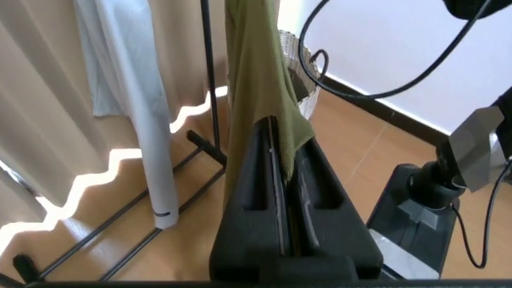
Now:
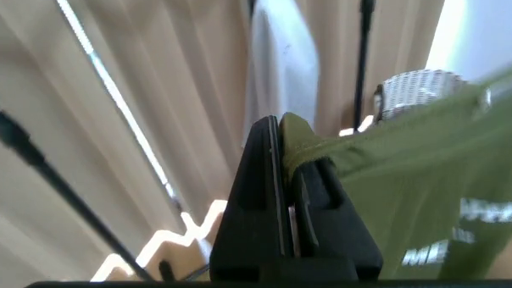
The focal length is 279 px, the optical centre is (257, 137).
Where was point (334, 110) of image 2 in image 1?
[196, 71]
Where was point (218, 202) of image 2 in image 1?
[83, 178]
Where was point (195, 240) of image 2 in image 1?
[60, 222]
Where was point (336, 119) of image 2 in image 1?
[199, 79]
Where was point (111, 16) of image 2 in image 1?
out of view
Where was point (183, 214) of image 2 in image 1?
[38, 198]
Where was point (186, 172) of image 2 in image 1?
[30, 149]
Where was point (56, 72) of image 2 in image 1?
out of view
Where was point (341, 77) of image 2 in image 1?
[197, 36]
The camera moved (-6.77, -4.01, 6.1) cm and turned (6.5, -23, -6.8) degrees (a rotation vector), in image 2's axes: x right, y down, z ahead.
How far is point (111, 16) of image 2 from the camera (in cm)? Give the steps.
Match in image 1: out of view, so can't triangulate
Depth ≈ 63.1 cm
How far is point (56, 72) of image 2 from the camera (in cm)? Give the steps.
Match in image 1: out of view, so can't triangulate
Depth ≈ 65.1 cm
